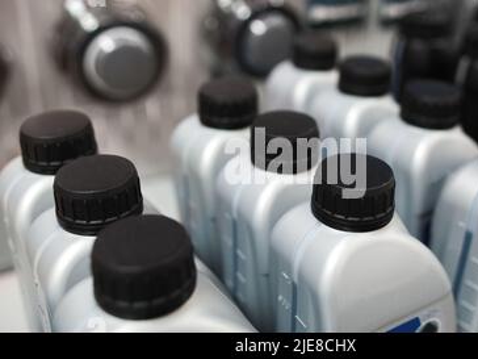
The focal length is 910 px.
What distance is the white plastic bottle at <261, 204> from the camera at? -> 22.3 in
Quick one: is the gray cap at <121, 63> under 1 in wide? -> no
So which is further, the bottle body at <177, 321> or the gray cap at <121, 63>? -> the gray cap
